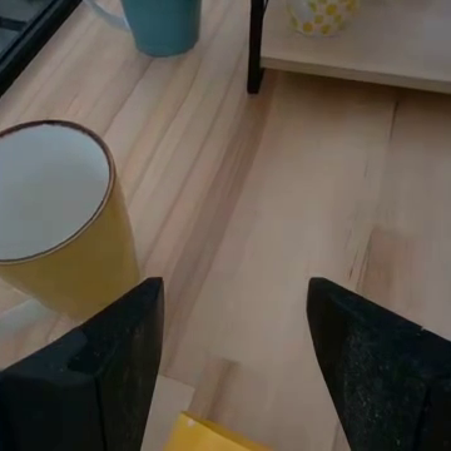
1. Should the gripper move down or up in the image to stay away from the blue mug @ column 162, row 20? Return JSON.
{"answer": "down"}
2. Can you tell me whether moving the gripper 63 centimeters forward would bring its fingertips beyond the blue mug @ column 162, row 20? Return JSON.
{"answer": true}
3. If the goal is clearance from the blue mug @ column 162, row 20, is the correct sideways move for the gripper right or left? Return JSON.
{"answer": "right"}
